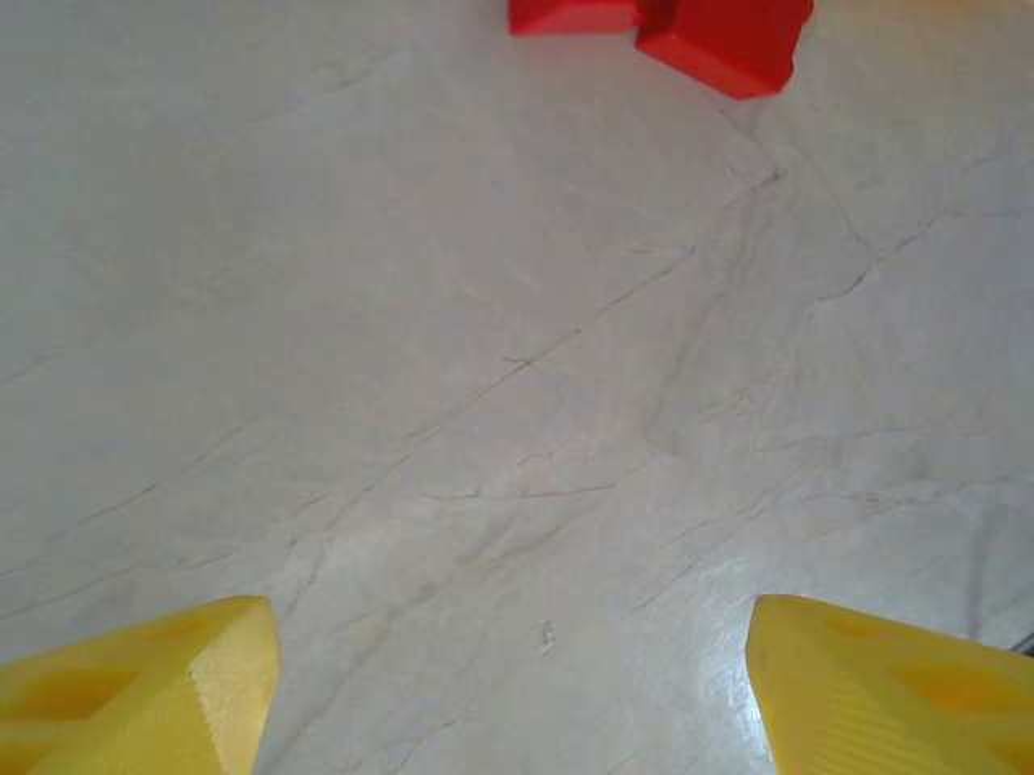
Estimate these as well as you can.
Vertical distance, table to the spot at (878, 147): 0 millimetres
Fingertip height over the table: 80 millimetres
